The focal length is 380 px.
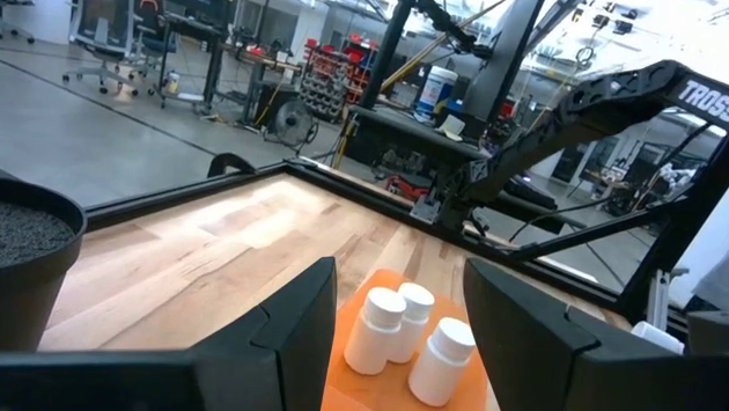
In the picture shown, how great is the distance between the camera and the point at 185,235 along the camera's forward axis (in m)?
0.459

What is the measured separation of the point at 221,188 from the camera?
2.018 ft

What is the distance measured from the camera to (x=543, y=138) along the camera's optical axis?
54.9 cm

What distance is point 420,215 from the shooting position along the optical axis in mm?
761

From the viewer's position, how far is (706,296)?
4.390 feet

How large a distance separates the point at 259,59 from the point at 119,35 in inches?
60.44

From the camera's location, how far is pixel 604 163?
4027 millimetres

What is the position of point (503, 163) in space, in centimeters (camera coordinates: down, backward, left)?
(-6.9, -62.0, -23.2)

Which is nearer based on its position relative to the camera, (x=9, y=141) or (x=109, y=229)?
(x=109, y=229)

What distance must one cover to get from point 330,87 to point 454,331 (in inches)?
157.71

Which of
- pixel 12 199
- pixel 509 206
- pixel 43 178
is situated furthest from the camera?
pixel 43 178

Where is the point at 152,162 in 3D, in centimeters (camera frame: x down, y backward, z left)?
(-29.6, -259.8, 147.3)

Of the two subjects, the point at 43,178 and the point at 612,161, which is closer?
the point at 43,178

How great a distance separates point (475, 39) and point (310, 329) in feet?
4.308

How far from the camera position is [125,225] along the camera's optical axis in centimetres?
43.8

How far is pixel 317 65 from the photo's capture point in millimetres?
4045

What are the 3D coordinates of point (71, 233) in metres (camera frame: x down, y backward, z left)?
(0.019, -0.251, 0.198)

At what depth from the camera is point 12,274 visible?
197mm

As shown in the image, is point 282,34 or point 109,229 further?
point 282,34

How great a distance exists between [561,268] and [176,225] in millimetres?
696

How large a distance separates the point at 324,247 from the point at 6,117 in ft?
10.338

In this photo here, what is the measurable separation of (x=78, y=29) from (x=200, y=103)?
1.513 m

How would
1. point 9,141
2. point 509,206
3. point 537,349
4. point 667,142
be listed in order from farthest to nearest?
point 667,142, point 9,141, point 509,206, point 537,349
